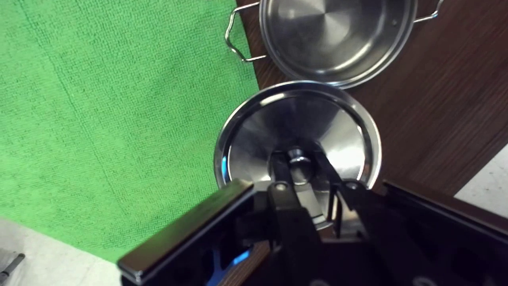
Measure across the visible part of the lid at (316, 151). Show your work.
Real size ≈ 9.7 cm
Edge pixels: (228, 118), (377, 175)
Apparent size = √((377 − 228)² + (175 − 118)²) = 160 px
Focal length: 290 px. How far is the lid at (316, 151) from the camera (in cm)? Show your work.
Distance from the camera = focal length × real size / apparent size = 290 × 9.7 / 160 = 17.6 cm
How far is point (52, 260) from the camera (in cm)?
114.0
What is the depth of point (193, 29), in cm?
21.5
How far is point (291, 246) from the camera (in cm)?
8.3
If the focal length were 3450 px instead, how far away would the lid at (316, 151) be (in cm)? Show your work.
Distance from the camera = focal length × real size / apparent size = 3450 × 9.7 / 160 = 209.2 cm
